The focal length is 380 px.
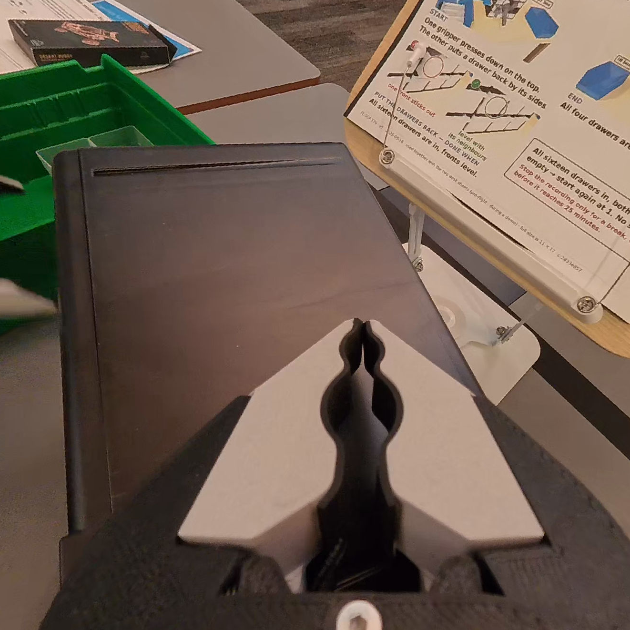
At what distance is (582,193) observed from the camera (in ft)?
0.877

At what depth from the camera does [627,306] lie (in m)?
0.246

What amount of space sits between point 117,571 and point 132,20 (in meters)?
0.945

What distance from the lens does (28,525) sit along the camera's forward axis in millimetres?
306

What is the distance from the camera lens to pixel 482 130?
304 mm

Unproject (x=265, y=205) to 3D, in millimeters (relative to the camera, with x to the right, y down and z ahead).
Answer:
(-23, -55, 213)

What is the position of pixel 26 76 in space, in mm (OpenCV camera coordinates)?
(-291, -240, 477)

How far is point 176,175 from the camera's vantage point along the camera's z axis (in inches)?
8.67

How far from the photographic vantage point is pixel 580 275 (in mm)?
261

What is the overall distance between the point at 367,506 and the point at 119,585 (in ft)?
0.293

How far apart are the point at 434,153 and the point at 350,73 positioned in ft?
7.364

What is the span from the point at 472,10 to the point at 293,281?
0.942 feet

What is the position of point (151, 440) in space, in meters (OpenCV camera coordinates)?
(-0.055, 0.044, 0.137)

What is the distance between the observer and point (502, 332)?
417mm

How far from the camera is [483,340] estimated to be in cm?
43.1

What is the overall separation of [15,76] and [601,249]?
58.0 cm

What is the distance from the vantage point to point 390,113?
1.114 ft

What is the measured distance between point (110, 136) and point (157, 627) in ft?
1.930
